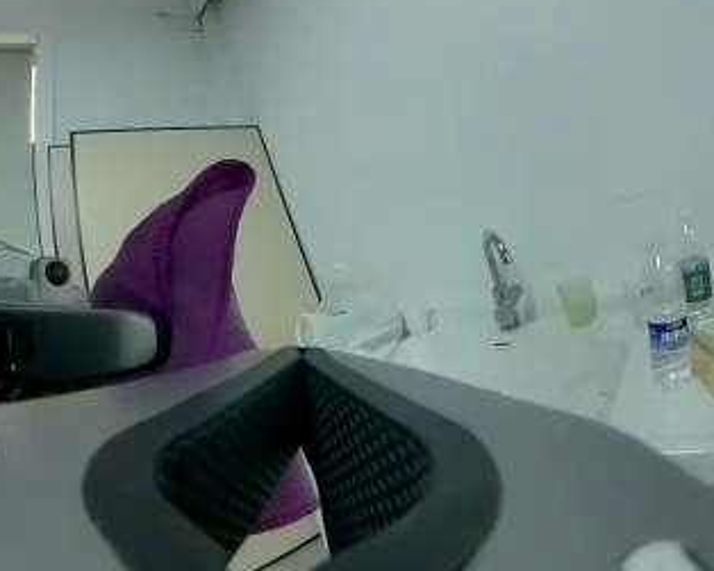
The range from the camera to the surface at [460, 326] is 100.9 centimetres.
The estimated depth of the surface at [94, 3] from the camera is 113.8 centimetres.
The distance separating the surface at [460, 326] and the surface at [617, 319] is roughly 41.3 centimetres.
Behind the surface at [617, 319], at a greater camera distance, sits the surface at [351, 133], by 44.8 centimetres.
